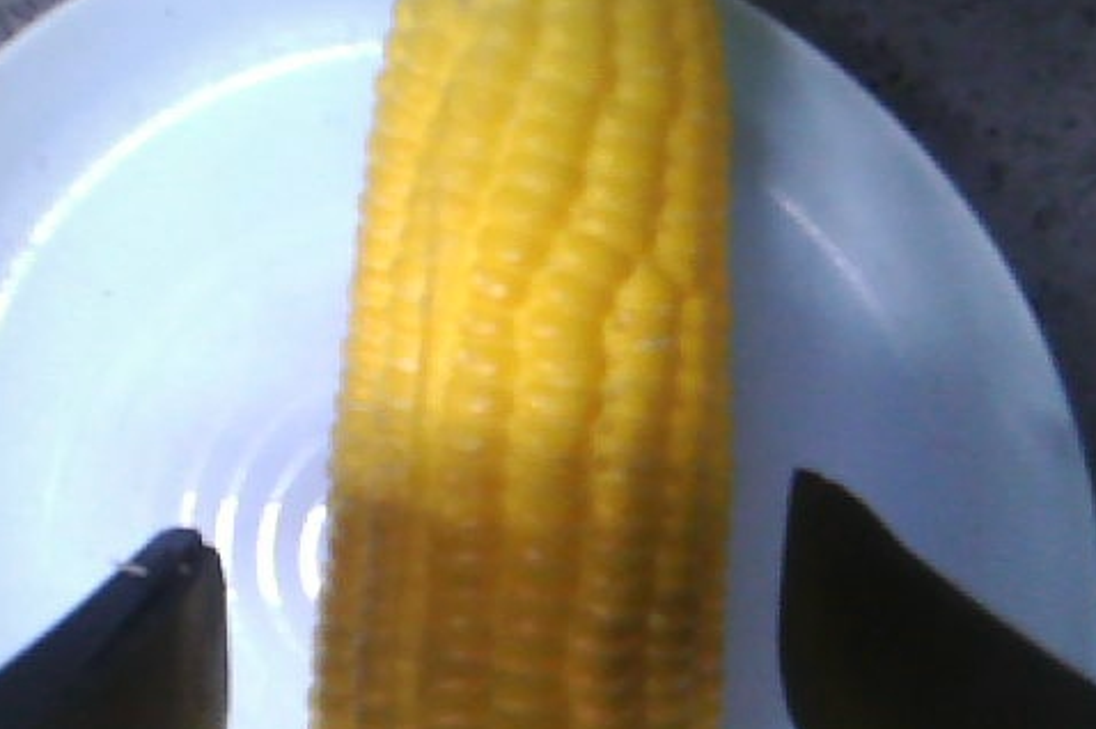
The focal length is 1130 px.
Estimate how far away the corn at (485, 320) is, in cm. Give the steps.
Real span ≈ 4.2 cm
Edges: (353, 314), (729, 332)
Span in pixels = sqrt((729 - 353)^2 + (332 - 314)^2) = 376 px
Distance from the camera = focal length * real span / span in pixels = 1130 * 4.2 / 376 = 12.6 cm
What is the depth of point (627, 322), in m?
0.119
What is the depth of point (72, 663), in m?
0.087
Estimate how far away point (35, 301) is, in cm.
17.8
